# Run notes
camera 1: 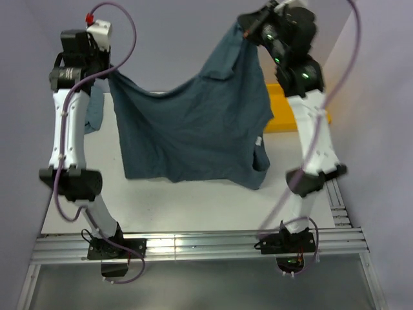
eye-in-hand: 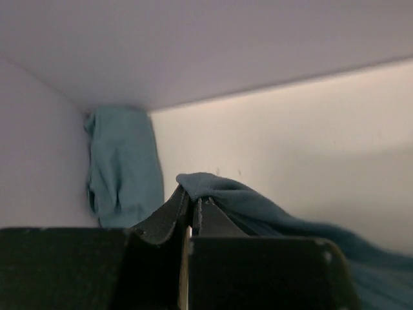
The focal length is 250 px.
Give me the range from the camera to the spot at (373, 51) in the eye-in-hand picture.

about 18 inches

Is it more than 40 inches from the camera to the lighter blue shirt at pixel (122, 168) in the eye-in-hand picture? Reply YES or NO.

NO

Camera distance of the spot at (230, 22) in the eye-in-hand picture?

about 14 inches

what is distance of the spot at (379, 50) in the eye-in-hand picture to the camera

about 18 inches

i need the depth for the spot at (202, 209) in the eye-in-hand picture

about 4 inches

